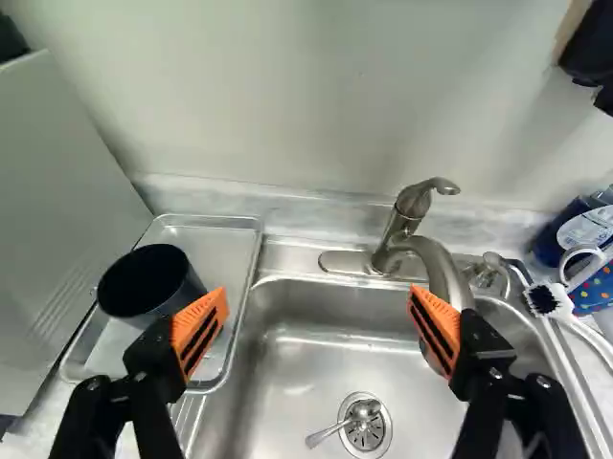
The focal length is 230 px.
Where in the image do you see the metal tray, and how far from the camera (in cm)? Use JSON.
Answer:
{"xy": [226, 250], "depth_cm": 46.8}

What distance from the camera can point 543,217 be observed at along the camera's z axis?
453 millimetres

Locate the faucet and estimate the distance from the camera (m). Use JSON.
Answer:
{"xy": [406, 224], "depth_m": 0.344}

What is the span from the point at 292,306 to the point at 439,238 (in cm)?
35.3

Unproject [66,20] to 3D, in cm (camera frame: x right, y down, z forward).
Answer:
(-33.3, -29.1, 28.1)

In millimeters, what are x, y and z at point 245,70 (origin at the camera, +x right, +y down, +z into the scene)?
(-98, -235, 318)

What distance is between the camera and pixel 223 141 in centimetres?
40.3

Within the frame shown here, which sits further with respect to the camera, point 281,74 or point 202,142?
point 202,142

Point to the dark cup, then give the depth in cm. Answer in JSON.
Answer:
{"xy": [152, 288], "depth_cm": 28.6}

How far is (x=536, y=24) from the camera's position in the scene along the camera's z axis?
0.25 meters

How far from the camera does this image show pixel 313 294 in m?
0.47

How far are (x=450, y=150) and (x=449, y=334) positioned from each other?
359 mm

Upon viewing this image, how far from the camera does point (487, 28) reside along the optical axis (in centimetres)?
26.1

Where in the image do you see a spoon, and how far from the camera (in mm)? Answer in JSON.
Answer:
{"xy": [330, 430], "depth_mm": 458}

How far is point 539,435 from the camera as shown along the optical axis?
0.274 ft

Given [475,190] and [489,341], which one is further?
[475,190]

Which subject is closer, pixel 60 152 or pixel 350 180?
pixel 60 152

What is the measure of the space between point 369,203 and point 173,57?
382 mm

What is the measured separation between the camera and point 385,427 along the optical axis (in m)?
0.47

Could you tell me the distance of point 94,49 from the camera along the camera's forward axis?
1.010 ft

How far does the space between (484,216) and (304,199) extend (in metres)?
0.36
